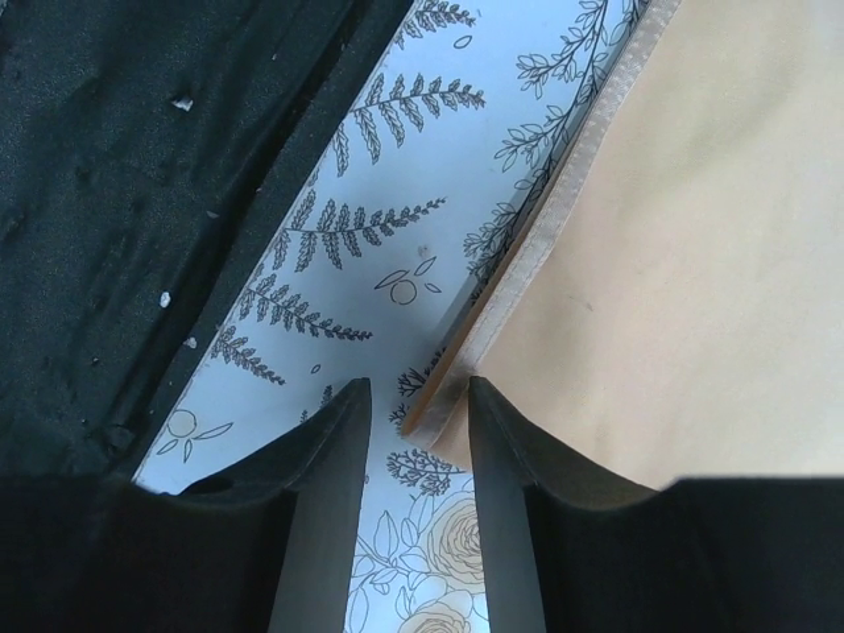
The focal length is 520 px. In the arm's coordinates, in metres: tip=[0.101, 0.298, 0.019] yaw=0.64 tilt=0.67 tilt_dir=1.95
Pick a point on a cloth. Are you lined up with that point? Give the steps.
Cloth: at (673, 339)
Where the gripper would land if lowered vertically: (413, 381)
Error right in the picture ≈ 0.084 m
Error up in the picture ≈ 0.009 m
Picture right, in the arm's axes = (cos(yaw), sin(yaw)) = (cos(0.64), sin(0.64)) = (0.802, 0.597)
Picture up, in the arm's axes = (-sin(yaw), cos(yaw)) = (-0.597, 0.802)
Move = error right * picture right + error up * picture up = 0.084 * (0.802, 0.597) + 0.009 * (-0.597, 0.802) = (0.062, 0.057) m
Target = tip + move = (0.101, 0.298) + (0.062, 0.057) = (0.163, 0.355) m
Length of the move = sqrt(0.062^2 + 0.057^2) = 0.084 m
Lined up (within 0.02 m)? 0.084 >= 0.02, so no
